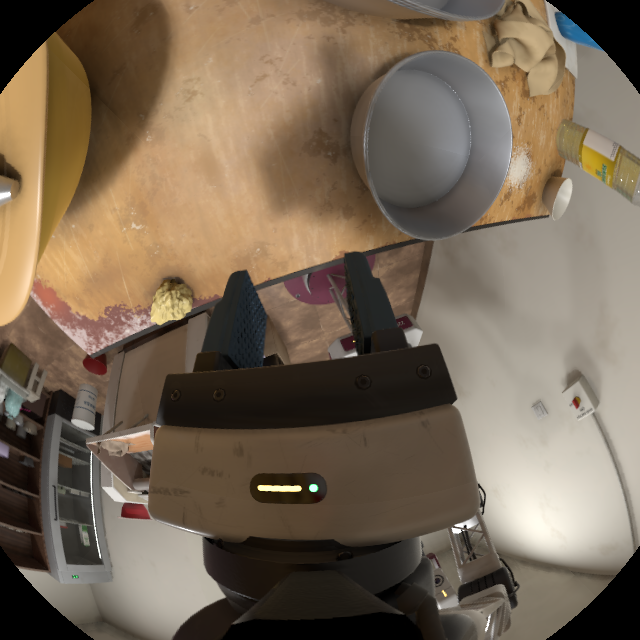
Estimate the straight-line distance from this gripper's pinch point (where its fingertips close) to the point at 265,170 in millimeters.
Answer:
127

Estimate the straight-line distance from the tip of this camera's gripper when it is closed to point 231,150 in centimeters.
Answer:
14.0

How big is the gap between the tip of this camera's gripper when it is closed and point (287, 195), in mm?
122

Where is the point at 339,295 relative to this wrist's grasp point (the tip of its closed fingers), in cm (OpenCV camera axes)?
(10.0, -9.3, 94.1)

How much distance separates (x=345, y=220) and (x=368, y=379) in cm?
21.5

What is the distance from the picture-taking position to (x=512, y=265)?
0.803 metres

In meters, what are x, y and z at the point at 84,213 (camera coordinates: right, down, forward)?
(-0.221, -0.100, 0.125)

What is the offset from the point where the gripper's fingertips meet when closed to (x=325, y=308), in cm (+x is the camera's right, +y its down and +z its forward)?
(4.8, -6.0, 146.7)

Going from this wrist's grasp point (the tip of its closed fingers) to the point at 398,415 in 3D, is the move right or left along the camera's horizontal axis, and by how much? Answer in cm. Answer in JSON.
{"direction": "right", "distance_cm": 3.1}

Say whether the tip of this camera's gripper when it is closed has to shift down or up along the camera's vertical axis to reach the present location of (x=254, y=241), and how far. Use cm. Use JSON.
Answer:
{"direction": "up", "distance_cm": 6.1}

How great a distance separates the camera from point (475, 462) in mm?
1417

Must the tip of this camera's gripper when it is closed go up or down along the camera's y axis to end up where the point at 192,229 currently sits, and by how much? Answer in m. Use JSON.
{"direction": "up", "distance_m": 0.067}

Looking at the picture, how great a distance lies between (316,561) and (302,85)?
26.0cm

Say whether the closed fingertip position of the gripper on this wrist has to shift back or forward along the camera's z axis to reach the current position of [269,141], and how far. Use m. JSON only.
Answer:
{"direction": "forward", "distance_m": 0.026}

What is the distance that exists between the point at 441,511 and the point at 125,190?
0.272 meters

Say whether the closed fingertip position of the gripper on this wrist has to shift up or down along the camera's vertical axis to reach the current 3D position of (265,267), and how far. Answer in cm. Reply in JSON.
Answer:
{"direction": "up", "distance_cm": 3.9}

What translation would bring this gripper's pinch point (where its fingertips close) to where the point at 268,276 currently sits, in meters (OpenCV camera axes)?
(-0.048, -0.031, 0.131)

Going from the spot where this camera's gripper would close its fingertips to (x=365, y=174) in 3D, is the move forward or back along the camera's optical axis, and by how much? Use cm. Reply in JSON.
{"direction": "forward", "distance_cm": 3.7}

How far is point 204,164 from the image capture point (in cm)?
15.2

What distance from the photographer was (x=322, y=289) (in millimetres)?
1241
